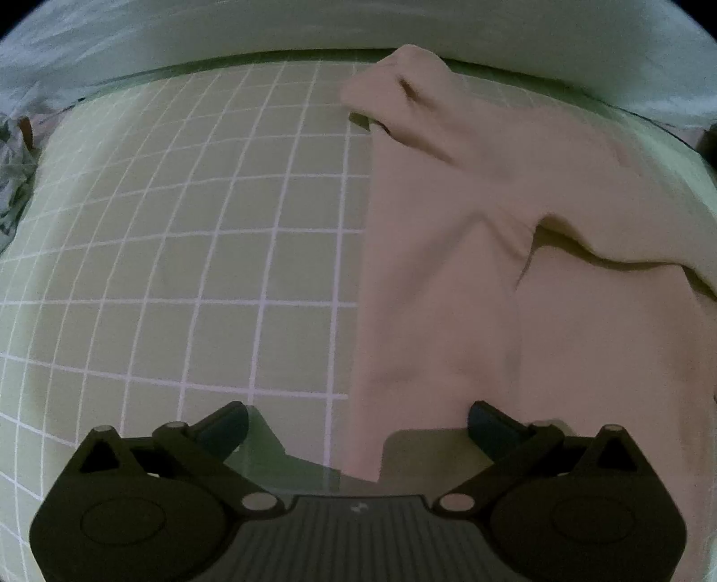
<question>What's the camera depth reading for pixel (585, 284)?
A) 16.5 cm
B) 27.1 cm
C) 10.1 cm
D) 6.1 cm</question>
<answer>A</answer>
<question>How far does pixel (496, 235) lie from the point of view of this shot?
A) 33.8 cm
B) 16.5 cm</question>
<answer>B</answer>
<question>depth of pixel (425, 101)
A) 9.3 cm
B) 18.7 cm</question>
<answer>B</answer>
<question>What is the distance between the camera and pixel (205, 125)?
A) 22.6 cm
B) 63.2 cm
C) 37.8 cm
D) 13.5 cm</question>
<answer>A</answer>
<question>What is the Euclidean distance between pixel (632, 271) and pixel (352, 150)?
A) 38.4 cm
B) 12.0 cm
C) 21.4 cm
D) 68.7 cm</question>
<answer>C</answer>
